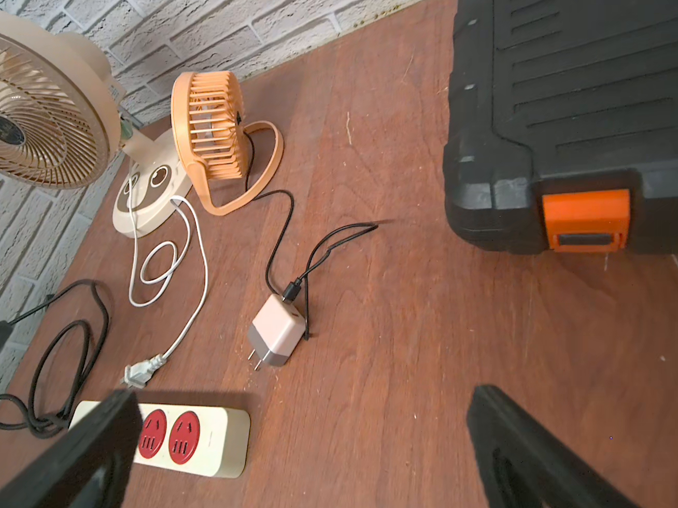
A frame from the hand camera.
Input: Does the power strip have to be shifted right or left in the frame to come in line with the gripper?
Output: Right.
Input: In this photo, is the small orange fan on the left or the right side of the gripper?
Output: Left.
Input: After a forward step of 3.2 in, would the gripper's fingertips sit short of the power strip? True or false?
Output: True.
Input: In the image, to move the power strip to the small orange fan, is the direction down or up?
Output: Up.
